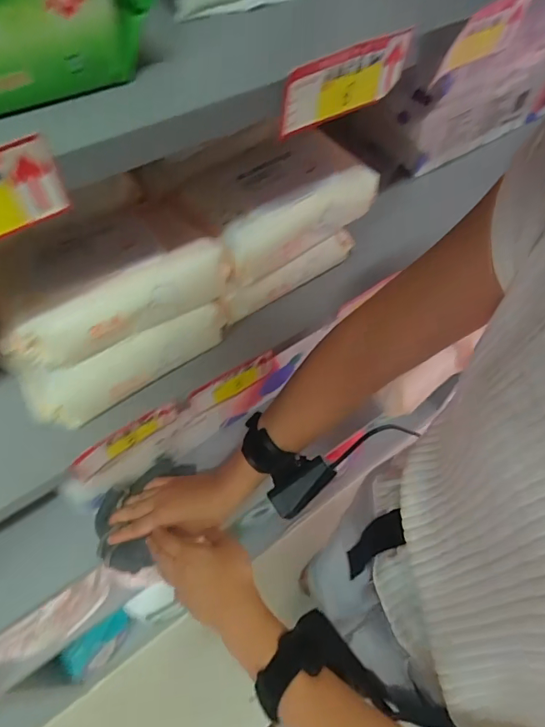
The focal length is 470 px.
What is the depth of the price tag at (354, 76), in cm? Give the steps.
Endpoints: (280, 136), (412, 29)
Actual span ≈ 9.5 cm
Apparent span = √((412 − 280)² + (136 − 29)²) = 170 px
Depth = focal length × actual span / apparent span = 470 × 9.5 / 170 = 26.3 cm
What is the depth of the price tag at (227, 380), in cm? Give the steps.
Endpoints: (188, 407), (275, 359)
Actual span ≈ 9.2 cm
Apparent span = √((275 − 188)² + (407 − 359)²) = 99 px
Depth = focal length × actual span / apparent span = 470 × 9.2 / 99 = 43.7 cm
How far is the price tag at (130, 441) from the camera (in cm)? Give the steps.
Endpoints: (70, 476), (178, 403)
Actual span ≈ 10.7 cm
Apparent span = √((178 − 70)² + (476 − 403)²) = 130 px
Depth = focal length × actual span / apparent span = 470 × 10.7 / 130 = 38.7 cm
